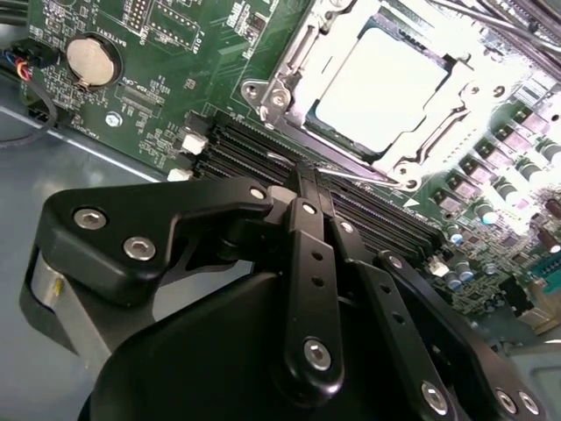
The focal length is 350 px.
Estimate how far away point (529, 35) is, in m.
0.14
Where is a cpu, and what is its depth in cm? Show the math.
Position in the image: (386, 88)
Opposite edges: (352, 138), (411, 48)
Size in the image = sqrt((411 - 352)**2 + (138 - 48)**2) = 108 px
Real size ~ 4.3 cm
Depth = focal length * real size / size in the image = 350 * 4.3 / 108 = 13.9 cm
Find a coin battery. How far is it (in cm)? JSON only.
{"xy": [93, 59], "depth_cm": 14.7}
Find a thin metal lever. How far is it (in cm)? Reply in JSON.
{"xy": [351, 174], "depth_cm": 17.9}
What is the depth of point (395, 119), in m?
0.15
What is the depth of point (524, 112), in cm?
15.4
